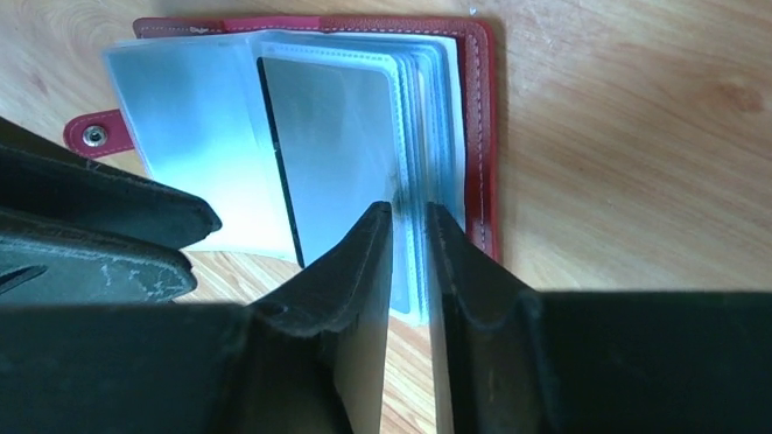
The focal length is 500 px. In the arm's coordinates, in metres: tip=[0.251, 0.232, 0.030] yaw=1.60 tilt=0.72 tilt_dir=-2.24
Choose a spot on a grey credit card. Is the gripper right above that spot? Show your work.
Grey credit card: pixel (329, 145)
Going straight down, the gripper lands at: (398, 207)
Error right in the image ≈ -0.026 m
Error up in the image ≈ 0.016 m
Image right, in the arm's axes = (cos(yaw), sin(yaw)) = (cos(1.60), sin(1.60)) = (-0.029, 1.000)
Image up, in the arm's axes = (-sin(yaw), cos(yaw)) = (-1.000, -0.029)
Move = error right × image right + error up × image up = -0.026 × (-0.029, 1.000) + 0.016 × (-1.000, -0.029) = (-0.015, -0.026) m
New position = tip + move = (0.251, 0.232) + (-0.015, -0.026) = (0.236, 0.206) m
Distance to move = √((-0.015)² + (-0.026)²) = 0.030 m
Lined up (within 0.02 m)? 0.030 ≥ 0.02, so no
